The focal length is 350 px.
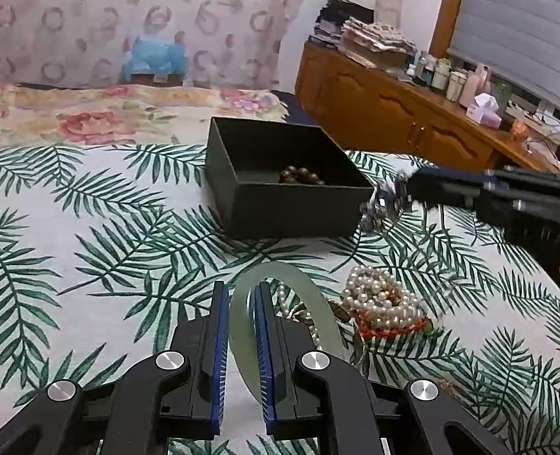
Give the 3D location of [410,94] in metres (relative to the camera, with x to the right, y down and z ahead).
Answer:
(0.631, -0.612, 1.498)

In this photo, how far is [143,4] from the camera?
1.61 metres

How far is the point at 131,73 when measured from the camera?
1740 mm

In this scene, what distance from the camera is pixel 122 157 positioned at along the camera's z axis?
1.150 feet

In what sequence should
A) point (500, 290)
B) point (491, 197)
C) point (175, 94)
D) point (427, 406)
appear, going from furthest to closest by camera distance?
point (175, 94)
point (500, 290)
point (491, 197)
point (427, 406)

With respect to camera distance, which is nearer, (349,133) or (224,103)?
(224,103)

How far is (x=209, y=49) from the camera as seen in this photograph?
1.94 m

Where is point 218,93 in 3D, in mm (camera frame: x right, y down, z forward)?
(-261, -582, 1434)

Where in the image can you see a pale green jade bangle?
[300, 279]

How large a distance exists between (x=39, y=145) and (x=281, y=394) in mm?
1064

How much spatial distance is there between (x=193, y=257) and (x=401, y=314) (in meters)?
0.17

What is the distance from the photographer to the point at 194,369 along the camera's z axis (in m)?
0.08

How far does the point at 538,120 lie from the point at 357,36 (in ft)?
3.54

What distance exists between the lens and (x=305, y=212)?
29.6cm

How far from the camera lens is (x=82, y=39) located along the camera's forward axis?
61.32 inches

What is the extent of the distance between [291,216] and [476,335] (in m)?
0.20

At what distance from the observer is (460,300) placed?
0.994 ft
